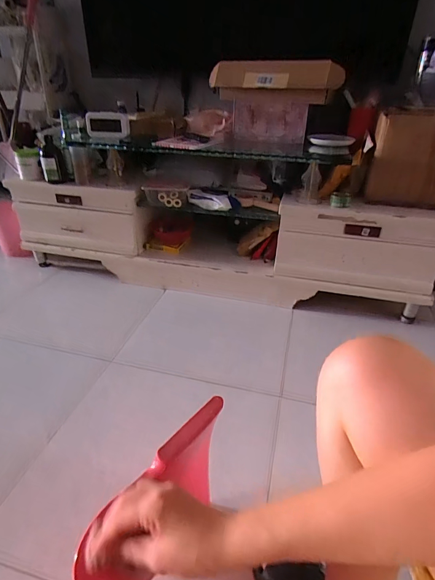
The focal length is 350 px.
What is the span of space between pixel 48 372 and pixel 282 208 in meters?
0.893

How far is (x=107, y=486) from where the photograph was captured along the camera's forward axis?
737mm

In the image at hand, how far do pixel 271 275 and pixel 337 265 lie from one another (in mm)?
241

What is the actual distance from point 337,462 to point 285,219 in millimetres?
897

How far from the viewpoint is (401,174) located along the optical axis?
1.105 metres

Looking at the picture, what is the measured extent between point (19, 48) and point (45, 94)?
185 mm

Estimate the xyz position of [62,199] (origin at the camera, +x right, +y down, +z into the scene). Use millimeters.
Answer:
(-607, -354, 1366)

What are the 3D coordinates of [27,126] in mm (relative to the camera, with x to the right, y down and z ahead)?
(-992, -857, 1821)

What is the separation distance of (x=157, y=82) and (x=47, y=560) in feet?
4.941

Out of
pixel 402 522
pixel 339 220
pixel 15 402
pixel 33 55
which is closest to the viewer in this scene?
pixel 402 522

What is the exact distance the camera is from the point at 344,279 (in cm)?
125.6

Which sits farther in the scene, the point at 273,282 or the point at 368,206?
the point at 273,282

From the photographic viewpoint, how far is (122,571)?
361 mm

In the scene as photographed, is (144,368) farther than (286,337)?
No

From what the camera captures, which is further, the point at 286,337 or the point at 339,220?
the point at 286,337

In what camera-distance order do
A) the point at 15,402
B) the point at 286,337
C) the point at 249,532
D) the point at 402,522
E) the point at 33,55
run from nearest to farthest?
the point at 402,522 → the point at 249,532 → the point at 15,402 → the point at 286,337 → the point at 33,55

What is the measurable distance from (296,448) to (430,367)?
0.513 metres

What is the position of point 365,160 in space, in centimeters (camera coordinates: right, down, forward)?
(49.2, -42.9, 115.3)

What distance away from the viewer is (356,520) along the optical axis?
300 millimetres

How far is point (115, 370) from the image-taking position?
102.0 cm

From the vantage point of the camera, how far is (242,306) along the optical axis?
4.445 feet

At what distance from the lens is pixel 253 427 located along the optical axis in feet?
2.807

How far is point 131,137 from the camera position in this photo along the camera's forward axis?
3.984 ft
